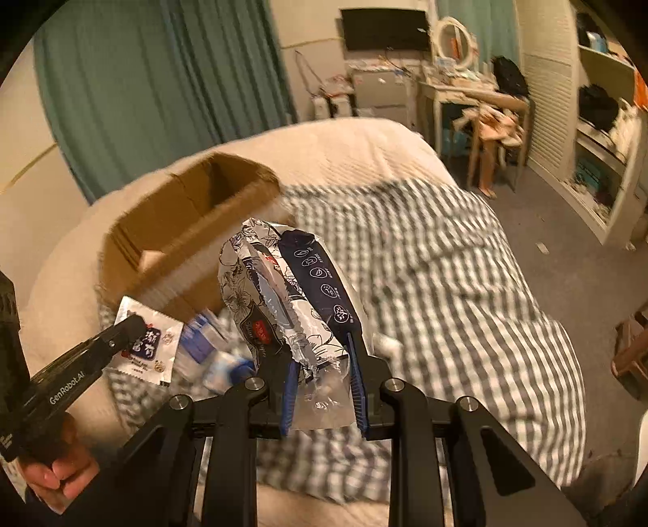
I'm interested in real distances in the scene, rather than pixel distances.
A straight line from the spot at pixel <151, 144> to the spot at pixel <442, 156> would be 233 cm long.
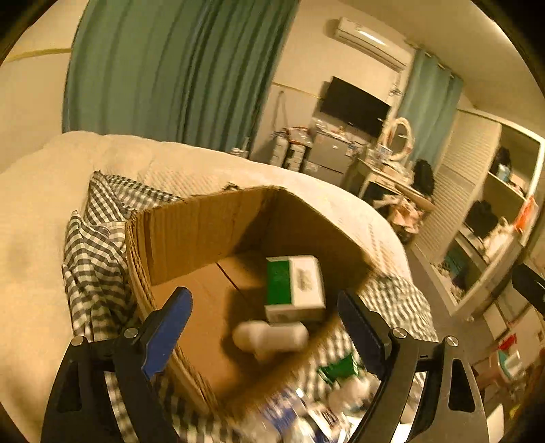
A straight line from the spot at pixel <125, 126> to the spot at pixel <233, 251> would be 143 cm long.
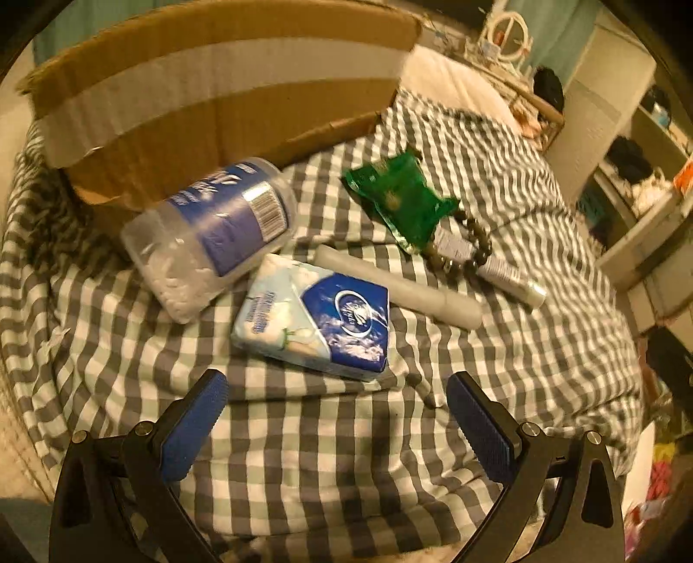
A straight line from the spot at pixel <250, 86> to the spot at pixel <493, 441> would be 18 cm long.
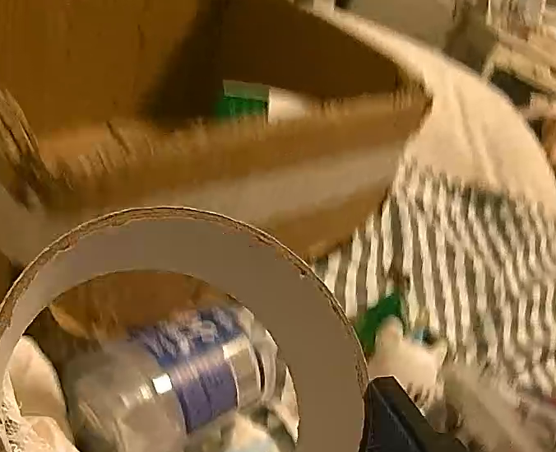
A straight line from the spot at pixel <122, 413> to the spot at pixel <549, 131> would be 179 cm long.
